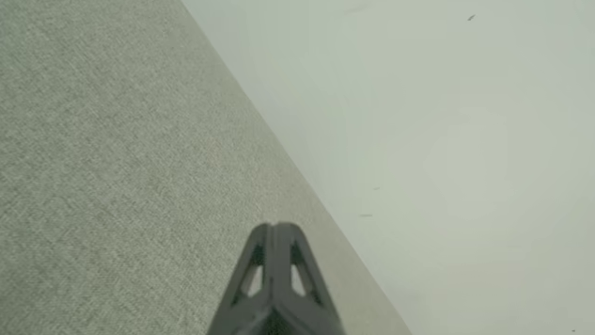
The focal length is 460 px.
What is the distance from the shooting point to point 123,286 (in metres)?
0.162

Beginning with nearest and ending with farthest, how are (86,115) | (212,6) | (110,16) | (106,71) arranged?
(86,115) → (106,71) → (110,16) → (212,6)

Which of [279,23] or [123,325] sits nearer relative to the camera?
[123,325]

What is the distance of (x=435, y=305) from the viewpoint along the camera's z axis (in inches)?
28.82

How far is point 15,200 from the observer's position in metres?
0.141

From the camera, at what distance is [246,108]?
0.362 m

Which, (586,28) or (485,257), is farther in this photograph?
(485,257)

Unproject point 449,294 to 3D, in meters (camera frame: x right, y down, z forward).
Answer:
(0.236, 0.199, 0.722)

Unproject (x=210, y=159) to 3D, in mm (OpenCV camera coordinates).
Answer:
(-51, -4, 260)

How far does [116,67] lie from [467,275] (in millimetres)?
633

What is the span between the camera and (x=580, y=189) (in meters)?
0.644

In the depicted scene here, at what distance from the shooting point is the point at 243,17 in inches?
21.66

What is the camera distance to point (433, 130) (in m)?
0.610

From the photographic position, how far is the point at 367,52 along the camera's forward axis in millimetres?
568

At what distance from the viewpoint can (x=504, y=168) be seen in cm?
63.3

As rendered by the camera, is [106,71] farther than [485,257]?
No

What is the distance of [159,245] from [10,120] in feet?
0.241

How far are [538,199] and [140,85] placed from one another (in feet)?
1.948

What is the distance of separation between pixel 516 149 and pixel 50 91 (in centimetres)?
58.7

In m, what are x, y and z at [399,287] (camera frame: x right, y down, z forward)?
(0.158, 0.188, 0.719)

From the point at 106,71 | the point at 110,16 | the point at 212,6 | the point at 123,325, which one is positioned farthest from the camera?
the point at 212,6

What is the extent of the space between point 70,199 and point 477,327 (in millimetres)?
742

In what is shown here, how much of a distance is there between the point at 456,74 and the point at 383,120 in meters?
0.101
